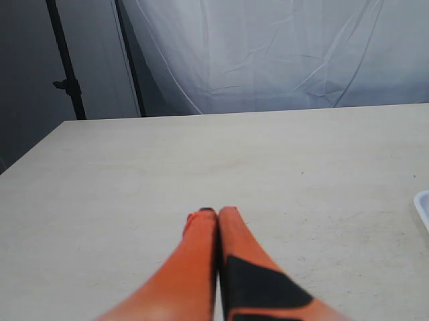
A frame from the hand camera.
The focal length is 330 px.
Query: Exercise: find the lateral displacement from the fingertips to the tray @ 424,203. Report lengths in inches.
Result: Should be 10.1 in to the right.
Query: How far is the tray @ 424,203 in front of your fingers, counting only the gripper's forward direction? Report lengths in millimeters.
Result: I'd say 257 mm.
